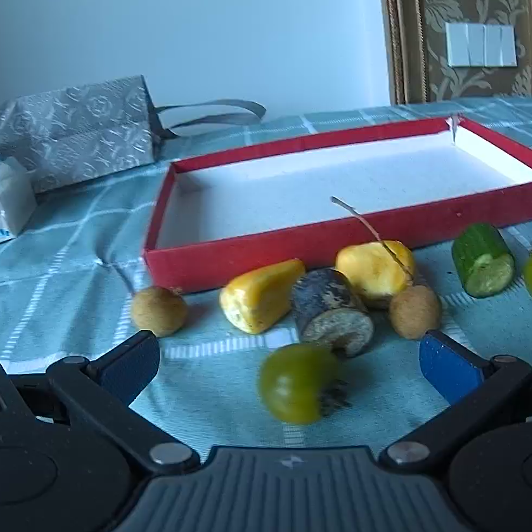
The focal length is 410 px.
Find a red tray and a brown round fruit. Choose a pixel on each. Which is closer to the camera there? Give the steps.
Red tray: pixel (230, 212), depth ~ 33.9 cm
Brown round fruit: pixel (158, 310), depth ~ 20.6 cm
Depths: 20.6 < 33.9
Closer to the camera: brown round fruit
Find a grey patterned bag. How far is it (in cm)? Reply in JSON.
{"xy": [73, 134], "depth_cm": 45.5}
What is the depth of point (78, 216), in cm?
38.9
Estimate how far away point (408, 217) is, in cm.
24.3
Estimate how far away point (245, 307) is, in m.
0.201
